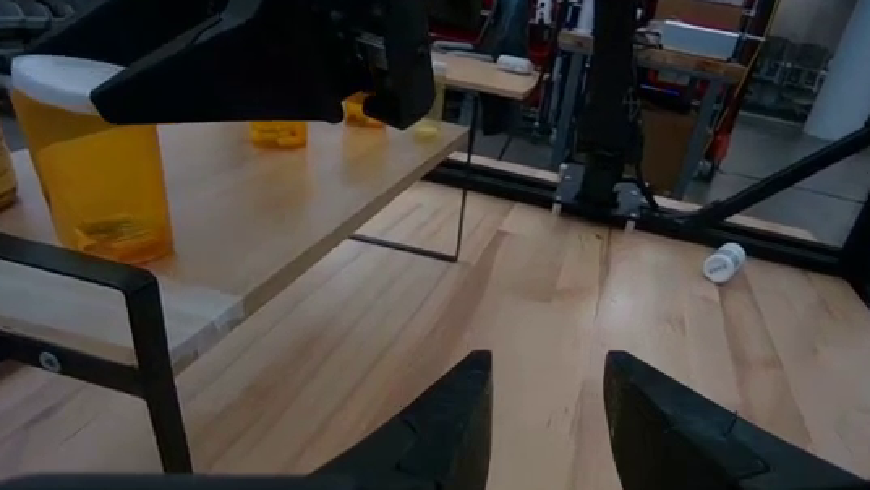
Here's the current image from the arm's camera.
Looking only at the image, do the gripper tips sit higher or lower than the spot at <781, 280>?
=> The gripper tips are lower in the image.
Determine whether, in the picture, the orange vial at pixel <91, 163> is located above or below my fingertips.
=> The orange vial at pixel <91, 163> appears above the fingertips in the picture.
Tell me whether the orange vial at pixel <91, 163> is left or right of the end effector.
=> Left, as far as I can tell.
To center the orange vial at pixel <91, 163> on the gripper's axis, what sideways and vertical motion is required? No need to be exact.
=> It's 17 cm to the left and 3 cm up in the gripper's frame.
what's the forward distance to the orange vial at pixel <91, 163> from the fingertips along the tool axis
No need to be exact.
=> Still 10 cm.
